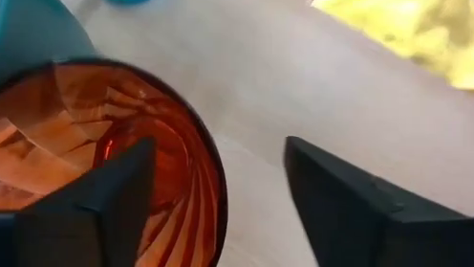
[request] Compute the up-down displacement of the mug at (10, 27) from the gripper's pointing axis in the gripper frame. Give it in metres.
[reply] Up by 0.043 m
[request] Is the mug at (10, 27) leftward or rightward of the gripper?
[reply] Left
